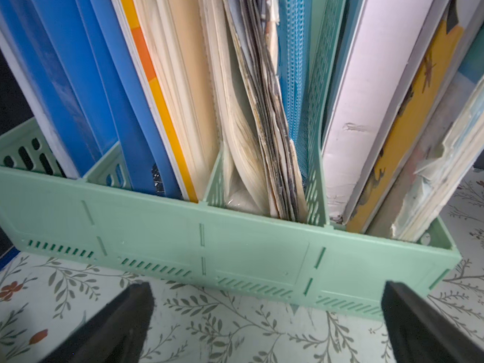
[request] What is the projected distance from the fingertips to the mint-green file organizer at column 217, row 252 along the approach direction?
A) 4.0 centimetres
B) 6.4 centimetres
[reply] B
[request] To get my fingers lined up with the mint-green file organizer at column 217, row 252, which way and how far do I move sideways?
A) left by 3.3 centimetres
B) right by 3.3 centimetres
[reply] A
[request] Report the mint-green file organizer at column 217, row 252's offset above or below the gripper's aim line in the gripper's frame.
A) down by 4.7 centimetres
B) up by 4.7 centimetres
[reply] A
